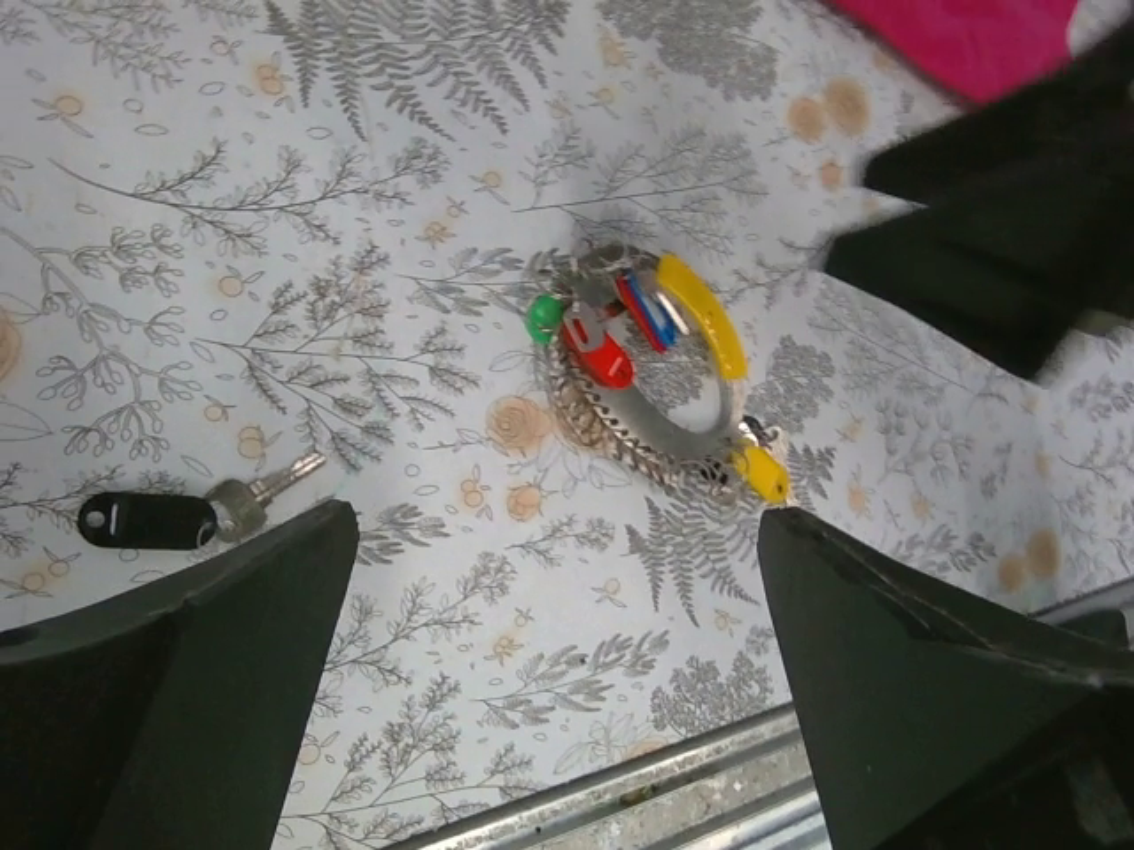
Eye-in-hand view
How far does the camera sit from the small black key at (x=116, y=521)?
Approx. 26.4 cm
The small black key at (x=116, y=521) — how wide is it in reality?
Approx. 2.1 cm
